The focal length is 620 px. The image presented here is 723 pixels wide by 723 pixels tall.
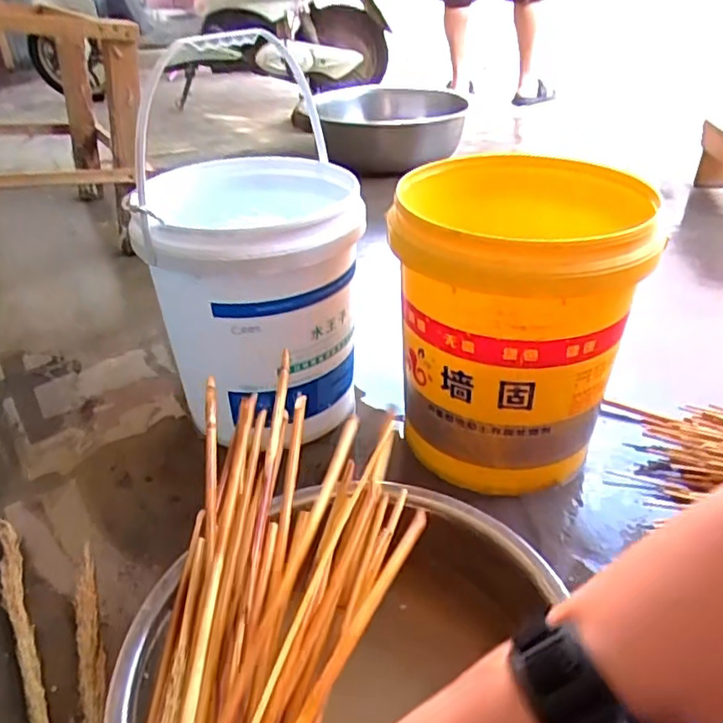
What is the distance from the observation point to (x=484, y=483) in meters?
0.793

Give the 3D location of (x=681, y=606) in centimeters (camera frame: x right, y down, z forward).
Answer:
(14.0, 10.7, 27.2)

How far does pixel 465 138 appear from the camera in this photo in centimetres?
199.6

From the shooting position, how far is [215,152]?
2.048 meters

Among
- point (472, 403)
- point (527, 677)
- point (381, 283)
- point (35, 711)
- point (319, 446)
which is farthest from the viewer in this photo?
point (381, 283)

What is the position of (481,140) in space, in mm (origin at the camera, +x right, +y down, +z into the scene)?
(400, -740, 2079)

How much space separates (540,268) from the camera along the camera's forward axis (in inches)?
23.45

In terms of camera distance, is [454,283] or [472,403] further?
[472,403]

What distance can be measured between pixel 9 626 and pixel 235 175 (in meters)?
0.622

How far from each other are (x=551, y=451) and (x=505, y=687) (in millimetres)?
514

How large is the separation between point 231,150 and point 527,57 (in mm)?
1328

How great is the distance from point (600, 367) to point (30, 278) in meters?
1.360

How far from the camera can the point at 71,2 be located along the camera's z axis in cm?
239.8

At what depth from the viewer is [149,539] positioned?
0.755 m

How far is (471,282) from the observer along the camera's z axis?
627mm

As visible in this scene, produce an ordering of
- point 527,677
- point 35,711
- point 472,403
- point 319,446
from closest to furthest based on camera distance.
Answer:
point 527,677
point 35,711
point 472,403
point 319,446

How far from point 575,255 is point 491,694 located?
0.422 metres

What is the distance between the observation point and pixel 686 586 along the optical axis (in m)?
0.273

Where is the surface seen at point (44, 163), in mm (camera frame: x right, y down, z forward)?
(-1015, -636, 1992)

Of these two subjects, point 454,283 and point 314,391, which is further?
point 314,391

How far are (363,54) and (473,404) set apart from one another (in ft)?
6.448

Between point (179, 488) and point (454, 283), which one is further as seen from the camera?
point (179, 488)

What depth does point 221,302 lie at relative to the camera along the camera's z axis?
2.432 feet
